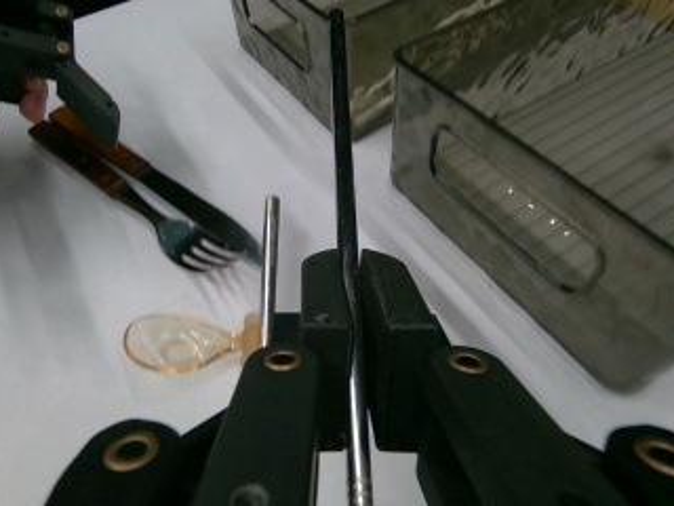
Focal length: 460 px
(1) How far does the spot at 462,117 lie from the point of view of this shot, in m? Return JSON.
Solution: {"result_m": 0.178}
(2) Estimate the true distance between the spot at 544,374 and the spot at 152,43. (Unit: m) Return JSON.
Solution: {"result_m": 0.365}
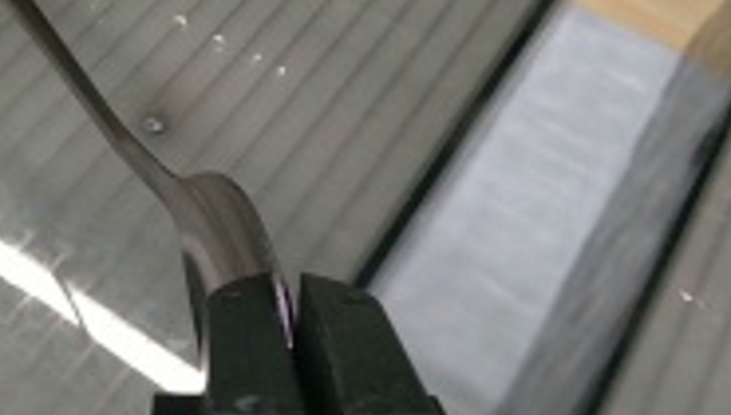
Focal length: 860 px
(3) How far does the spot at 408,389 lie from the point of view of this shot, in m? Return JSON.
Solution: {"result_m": 0.081}
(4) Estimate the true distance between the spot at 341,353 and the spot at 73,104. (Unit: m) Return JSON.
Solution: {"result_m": 0.168}
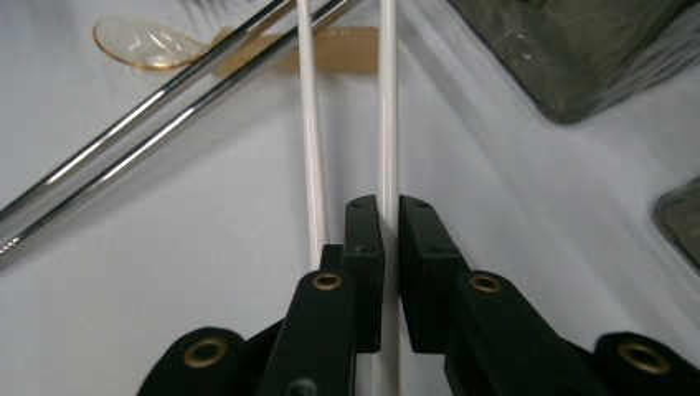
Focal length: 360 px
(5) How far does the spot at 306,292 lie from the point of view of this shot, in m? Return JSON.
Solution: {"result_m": 0.066}
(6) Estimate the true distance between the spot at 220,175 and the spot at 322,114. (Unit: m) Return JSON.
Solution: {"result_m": 0.049}
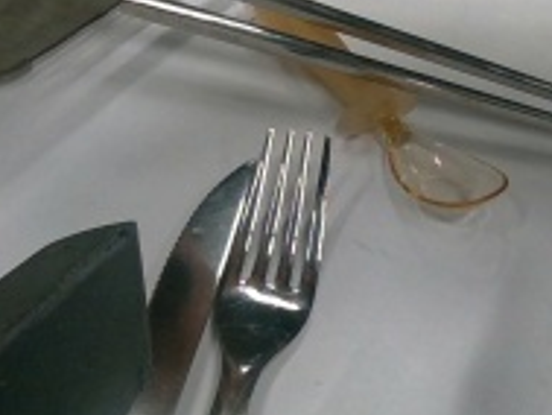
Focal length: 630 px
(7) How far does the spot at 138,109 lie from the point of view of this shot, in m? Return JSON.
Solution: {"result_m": 0.210}
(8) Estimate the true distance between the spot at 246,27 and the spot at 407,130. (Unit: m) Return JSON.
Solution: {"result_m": 0.062}
